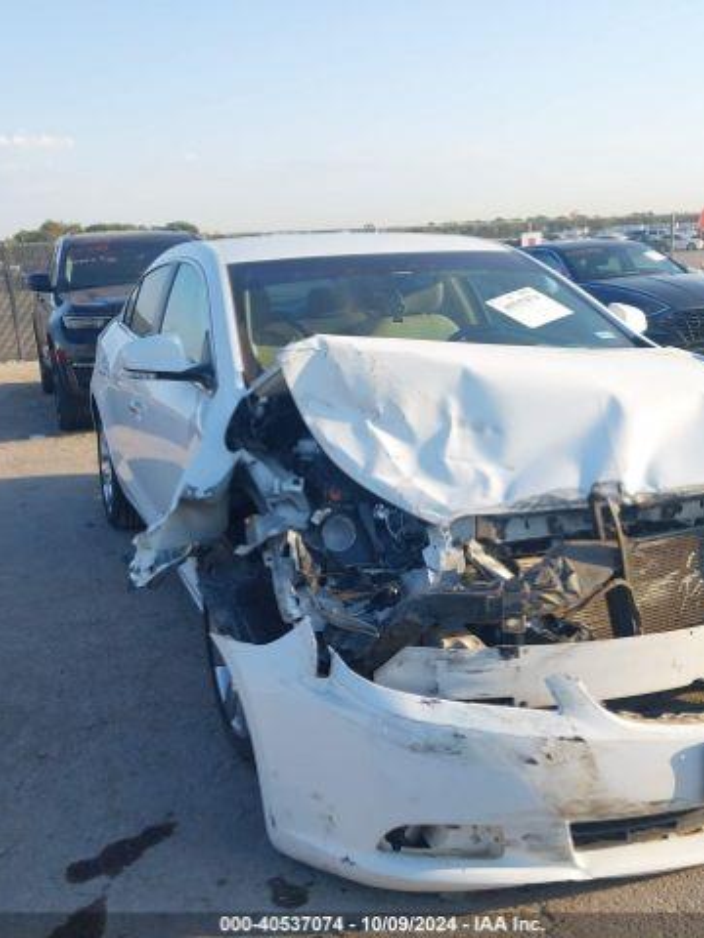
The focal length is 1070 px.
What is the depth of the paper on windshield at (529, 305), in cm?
466.4
